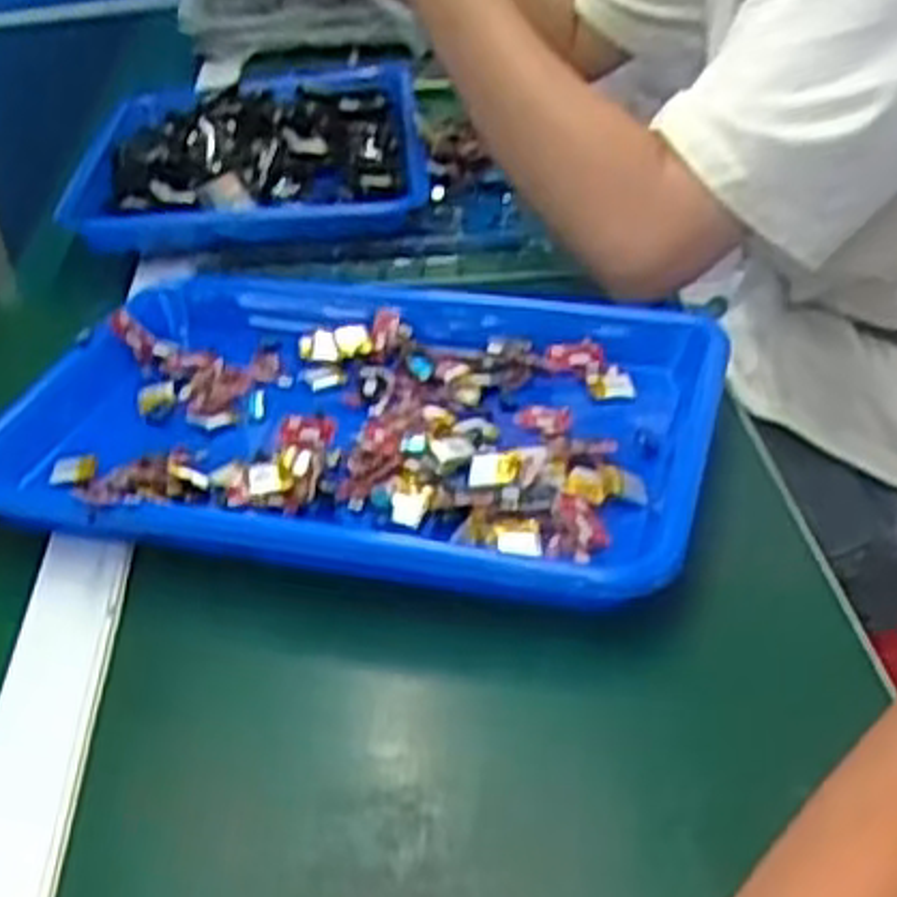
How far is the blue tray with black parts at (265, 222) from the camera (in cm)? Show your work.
Edges: (54, 209), (428, 159)
Physical size ≈ 28.4 cm
Apparent size = √((428 − 54)² + (209 − 159)²) = 377 px
Focal length ≈ 1290 px
Distance = focal length × physical size / apparent size = 1290 × 28.4 / 377 = 97.2 cm
